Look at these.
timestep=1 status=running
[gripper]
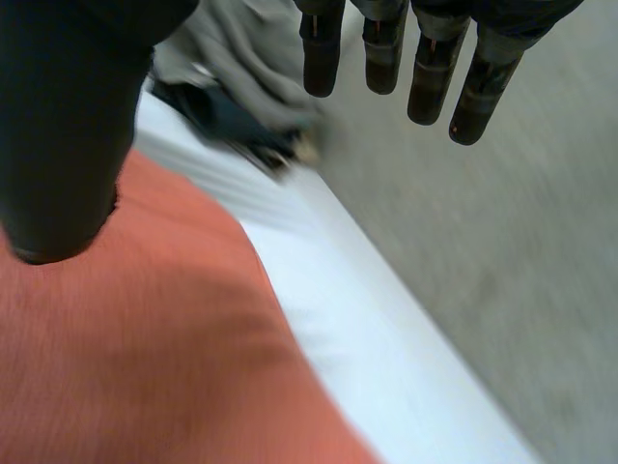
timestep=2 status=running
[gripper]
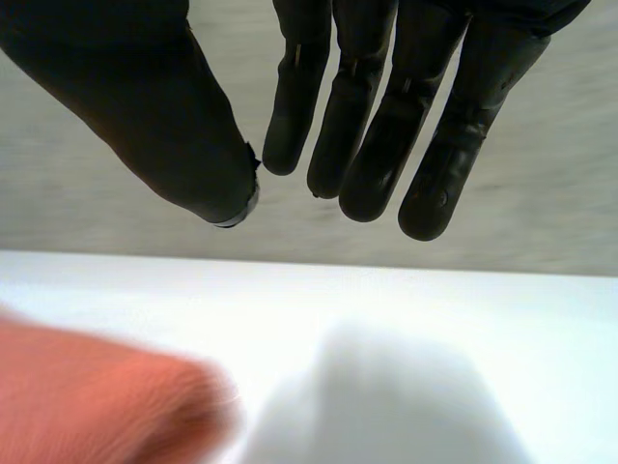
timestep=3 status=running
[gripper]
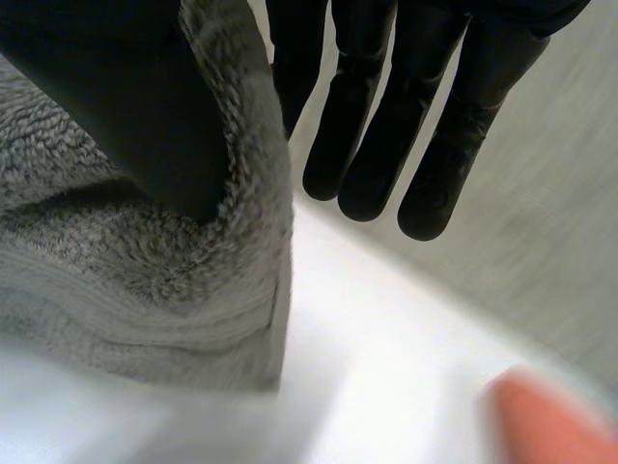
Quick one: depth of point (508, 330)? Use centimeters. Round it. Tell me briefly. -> Point (508, 330) sits about 62cm away.
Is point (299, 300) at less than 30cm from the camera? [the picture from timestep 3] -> no
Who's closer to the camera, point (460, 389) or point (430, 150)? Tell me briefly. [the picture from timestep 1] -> I'd say point (460, 389).
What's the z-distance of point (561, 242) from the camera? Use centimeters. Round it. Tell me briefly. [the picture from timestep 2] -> About 47cm from the camera.
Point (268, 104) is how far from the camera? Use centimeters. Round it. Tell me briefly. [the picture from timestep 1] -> It's about 55cm away.
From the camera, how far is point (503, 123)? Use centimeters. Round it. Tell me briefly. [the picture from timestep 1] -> 62cm.
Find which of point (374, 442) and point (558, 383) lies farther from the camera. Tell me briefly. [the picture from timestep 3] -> I'd go with point (558, 383).
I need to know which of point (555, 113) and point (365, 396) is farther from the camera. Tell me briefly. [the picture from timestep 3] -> Point (555, 113), by depth.
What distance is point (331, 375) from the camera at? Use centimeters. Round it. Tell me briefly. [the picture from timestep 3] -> About 32cm from the camera.
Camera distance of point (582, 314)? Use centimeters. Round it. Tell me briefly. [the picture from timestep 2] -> Roughly 32cm from the viewpoint.
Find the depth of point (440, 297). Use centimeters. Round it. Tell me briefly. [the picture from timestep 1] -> Depth: 63cm.
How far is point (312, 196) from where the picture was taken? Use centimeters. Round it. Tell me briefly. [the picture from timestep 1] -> Approximately 66cm.
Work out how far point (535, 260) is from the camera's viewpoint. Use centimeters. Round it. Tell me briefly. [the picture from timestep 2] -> Estimated at 48cm.
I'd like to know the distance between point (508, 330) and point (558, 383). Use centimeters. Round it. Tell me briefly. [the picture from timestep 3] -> Looks like 10cm.
